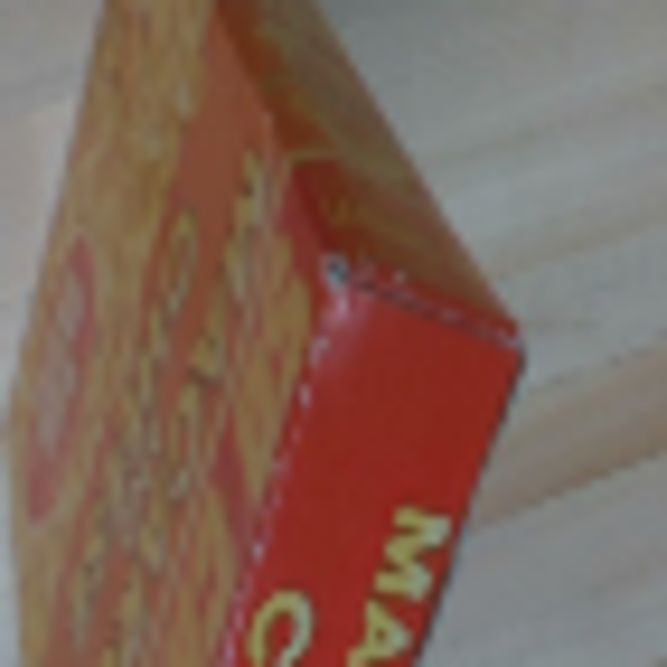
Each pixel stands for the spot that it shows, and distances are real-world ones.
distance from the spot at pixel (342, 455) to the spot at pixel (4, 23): 160 mm.
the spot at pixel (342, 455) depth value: 167 mm.
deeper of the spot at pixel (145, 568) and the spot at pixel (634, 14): The spot at pixel (634, 14).
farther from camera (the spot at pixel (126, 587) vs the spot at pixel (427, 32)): The spot at pixel (427, 32).
